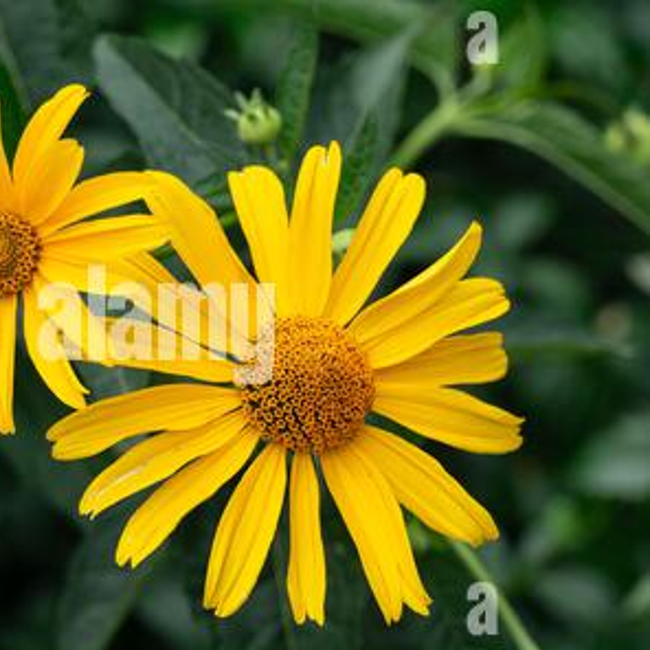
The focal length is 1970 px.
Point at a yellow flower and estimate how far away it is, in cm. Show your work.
Pixel: (308, 394)
Opposite edges: (207, 604), (418, 178)
Apparent size = sqrt((418 - 207)**2 + (604 - 178)**2) = 475 px
Real size ~ 7.4 cm
Depth = focal length * real size / apparent size = 1970 * 7.4 / 475 = 30.7 cm
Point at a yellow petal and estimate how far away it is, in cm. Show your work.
Pixel: (139, 418)
Opposite edges: (47, 438), (238, 391)
Apparent size = sqrt((238 - 47)**2 + (438 - 391)**2) = 197 px
Real size ~ 3.0 cm
Depth = focal length * real size / apparent size = 1970 * 3.0 / 197 = 30.0 cm
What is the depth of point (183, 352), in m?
0.305
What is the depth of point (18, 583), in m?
0.446
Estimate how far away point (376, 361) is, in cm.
30.8
